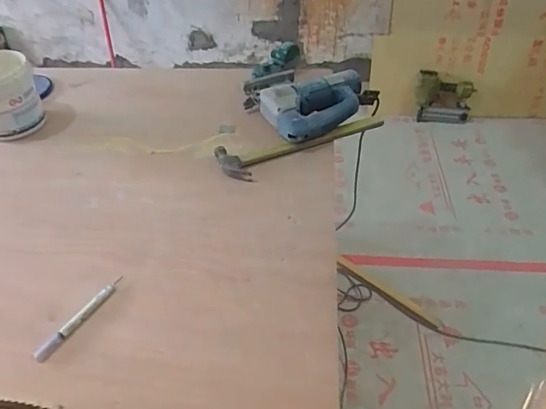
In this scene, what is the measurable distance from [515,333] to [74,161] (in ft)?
4.539

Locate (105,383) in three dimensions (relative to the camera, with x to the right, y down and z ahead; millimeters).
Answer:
(-223, 238, 602)

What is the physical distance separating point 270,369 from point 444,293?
114.7cm

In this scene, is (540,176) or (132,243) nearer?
(132,243)

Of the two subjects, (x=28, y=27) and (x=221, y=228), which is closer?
(x=221, y=228)

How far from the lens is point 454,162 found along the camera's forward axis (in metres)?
2.135

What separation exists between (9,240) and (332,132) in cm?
64.6

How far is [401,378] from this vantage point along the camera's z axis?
4.476 ft

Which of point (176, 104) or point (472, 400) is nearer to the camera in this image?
point (176, 104)

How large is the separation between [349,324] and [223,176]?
0.827 metres

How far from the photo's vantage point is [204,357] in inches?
24.63

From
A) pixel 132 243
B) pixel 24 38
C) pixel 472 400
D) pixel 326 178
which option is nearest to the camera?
pixel 132 243

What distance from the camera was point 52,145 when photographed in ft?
3.248

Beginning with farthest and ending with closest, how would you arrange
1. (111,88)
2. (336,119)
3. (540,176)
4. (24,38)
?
(24,38)
(540,176)
(111,88)
(336,119)

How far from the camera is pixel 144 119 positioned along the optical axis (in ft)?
3.391

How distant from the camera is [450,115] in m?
2.303

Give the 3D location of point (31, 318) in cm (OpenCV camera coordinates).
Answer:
(-35.8, 17.0, 67.2)

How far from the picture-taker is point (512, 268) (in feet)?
5.467

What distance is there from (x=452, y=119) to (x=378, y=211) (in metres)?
0.844

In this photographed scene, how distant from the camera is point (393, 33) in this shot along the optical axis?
7.696ft

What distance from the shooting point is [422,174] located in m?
2.022

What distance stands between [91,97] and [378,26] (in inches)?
67.68

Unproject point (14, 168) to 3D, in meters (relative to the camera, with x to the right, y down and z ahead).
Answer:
(-0.528, -0.074, 0.926)
